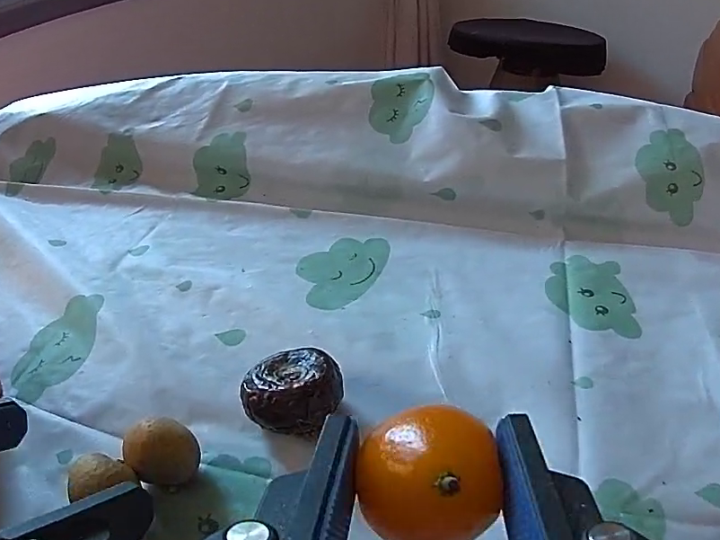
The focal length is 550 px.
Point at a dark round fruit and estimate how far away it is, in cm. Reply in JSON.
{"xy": [293, 388], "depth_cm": 18.3}
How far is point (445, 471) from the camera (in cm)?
10.0
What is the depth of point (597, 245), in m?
0.30
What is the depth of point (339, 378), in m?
0.19
